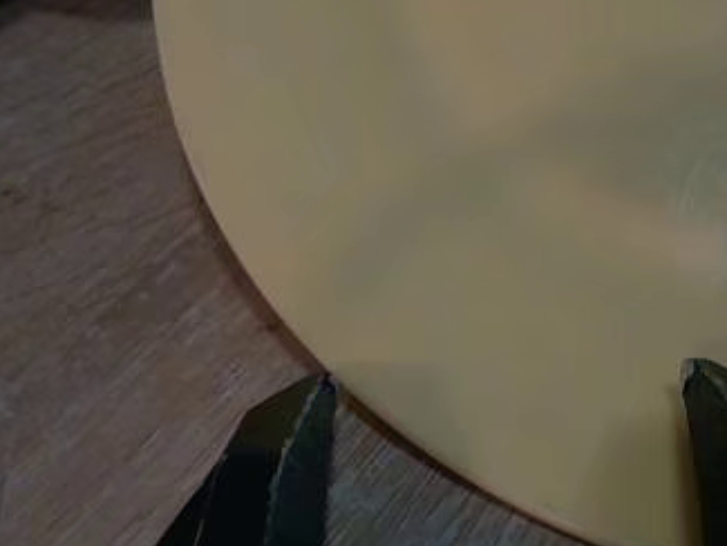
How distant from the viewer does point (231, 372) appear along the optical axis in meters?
0.128

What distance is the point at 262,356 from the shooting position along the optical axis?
12.8cm

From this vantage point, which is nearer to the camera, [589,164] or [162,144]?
[589,164]

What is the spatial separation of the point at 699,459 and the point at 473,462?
26 mm

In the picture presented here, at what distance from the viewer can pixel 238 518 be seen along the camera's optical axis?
8.1cm

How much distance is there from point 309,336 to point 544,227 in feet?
0.111

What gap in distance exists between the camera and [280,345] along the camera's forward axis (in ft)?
0.420

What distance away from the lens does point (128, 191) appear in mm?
152

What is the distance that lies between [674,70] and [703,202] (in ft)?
0.069

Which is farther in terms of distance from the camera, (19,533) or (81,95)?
(81,95)

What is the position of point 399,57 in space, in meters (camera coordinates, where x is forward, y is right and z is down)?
(0.133, 0.005, -0.032)

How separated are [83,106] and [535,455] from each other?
106mm

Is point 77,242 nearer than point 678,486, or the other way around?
point 678,486

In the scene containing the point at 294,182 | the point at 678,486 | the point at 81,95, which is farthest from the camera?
the point at 81,95

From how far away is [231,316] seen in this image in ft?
0.436

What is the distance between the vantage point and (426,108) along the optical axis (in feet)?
0.423

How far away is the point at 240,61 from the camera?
13.7 centimetres

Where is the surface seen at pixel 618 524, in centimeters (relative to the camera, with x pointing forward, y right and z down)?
(10.1, 2.9, 2.8)

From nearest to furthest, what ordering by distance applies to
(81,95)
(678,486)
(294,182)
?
(678,486), (294,182), (81,95)

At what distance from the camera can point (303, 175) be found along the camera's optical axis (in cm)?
12.7

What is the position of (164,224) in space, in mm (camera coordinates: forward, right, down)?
(146, -31, -8)
